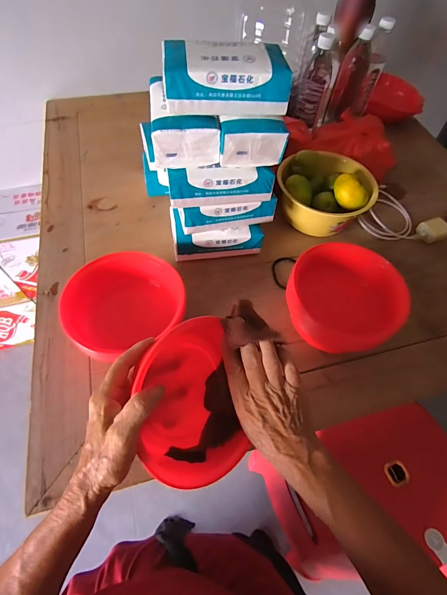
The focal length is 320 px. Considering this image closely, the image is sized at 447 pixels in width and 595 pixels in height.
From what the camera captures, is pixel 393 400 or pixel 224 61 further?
pixel 393 400

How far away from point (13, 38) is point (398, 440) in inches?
56.06

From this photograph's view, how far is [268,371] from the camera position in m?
0.337

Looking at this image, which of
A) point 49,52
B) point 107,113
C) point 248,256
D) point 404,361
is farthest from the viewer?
point 49,52

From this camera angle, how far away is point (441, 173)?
2.444 ft

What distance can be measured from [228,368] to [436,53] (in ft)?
4.432

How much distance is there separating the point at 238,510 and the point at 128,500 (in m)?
0.379

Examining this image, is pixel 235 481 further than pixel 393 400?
Yes

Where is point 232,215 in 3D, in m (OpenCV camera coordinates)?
(0.015, -0.136, 0.536)

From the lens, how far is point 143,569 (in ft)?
1.235

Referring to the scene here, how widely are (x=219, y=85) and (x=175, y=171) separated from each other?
0.392 feet

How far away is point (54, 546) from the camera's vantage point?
0.262 meters

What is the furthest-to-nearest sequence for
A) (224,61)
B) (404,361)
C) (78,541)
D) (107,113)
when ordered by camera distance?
(107,113), (404,361), (224,61), (78,541)

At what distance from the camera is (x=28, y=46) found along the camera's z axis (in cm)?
94.3

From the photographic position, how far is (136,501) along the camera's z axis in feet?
3.562

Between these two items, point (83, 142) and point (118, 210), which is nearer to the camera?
point (118, 210)

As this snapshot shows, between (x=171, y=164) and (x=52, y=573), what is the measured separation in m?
0.463

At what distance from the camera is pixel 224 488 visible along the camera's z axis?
1155mm

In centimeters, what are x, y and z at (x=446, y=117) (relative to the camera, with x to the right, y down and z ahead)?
(87.1, -70.3, 125.8)

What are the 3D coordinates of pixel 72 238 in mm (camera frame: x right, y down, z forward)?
(-288, -112, 617)

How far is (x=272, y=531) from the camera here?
108.0cm

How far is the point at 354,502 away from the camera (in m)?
0.293

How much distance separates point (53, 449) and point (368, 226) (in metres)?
0.663
